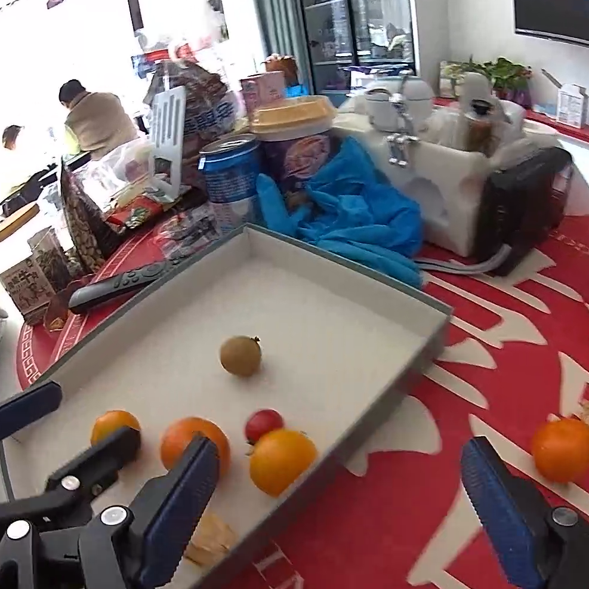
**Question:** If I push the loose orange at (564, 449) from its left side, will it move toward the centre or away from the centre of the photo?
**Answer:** Away from the centre

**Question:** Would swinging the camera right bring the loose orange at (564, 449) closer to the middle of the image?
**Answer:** Yes

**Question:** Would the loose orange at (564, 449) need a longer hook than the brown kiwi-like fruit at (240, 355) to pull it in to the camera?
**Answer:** No

